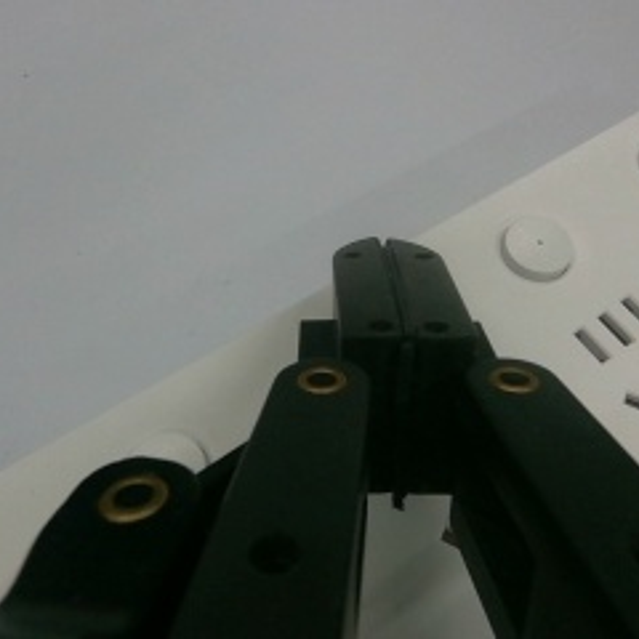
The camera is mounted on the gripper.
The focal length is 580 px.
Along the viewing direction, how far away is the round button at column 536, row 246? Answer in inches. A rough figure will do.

Close to 5 in.

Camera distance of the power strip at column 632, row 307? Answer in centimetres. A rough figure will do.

12 cm, roughly.

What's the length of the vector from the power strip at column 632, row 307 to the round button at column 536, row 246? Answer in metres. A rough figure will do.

Best guess: 0.02 m.

